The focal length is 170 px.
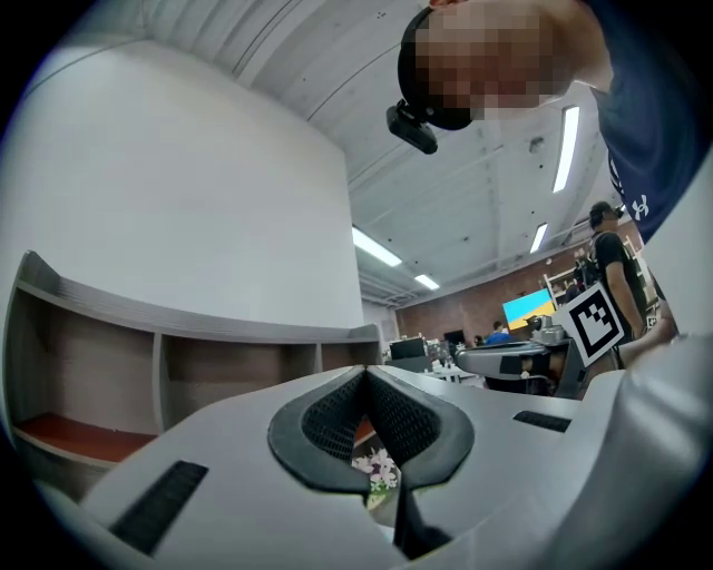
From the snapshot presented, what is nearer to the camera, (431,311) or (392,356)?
(392,356)

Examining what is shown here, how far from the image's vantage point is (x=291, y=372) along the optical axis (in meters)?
0.414

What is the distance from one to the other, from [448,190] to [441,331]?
147.75 inches

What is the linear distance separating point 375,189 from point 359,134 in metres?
0.686

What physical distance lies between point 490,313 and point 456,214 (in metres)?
3.146

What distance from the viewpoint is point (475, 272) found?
4.160m

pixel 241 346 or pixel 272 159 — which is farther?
pixel 272 159

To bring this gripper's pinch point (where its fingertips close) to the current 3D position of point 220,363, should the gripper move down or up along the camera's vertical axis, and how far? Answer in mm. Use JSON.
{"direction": "down", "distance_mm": 125}

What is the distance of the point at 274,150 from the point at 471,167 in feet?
6.880

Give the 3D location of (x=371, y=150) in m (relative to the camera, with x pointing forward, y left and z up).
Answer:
(1.369, -0.120, 1.300)

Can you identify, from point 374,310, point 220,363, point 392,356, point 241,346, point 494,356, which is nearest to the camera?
point 494,356

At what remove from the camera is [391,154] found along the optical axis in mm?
1411

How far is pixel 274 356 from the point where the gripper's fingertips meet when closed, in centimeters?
40.2

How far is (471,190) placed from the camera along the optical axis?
1.865 m

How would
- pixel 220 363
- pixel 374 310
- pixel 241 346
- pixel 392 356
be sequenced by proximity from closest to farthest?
1. pixel 220 363
2. pixel 241 346
3. pixel 392 356
4. pixel 374 310

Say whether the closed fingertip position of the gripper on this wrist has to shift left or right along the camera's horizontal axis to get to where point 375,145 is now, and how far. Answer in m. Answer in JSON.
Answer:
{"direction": "right", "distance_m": 0.151}

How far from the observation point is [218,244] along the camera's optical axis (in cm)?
37.5

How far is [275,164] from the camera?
24.81 inches

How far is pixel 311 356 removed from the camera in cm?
37.6

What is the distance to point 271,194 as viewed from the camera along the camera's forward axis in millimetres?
568

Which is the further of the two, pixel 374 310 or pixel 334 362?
pixel 374 310

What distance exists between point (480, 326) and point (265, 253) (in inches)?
198.63

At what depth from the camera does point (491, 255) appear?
3531 millimetres

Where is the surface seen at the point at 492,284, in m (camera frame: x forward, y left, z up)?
(3.987, -3.739, 0.021)

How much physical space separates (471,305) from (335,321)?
15.712ft

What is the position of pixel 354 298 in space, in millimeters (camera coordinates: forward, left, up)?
(760, 19, -63)

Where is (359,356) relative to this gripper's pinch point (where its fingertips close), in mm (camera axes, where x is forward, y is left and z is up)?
(487, 7, -214)
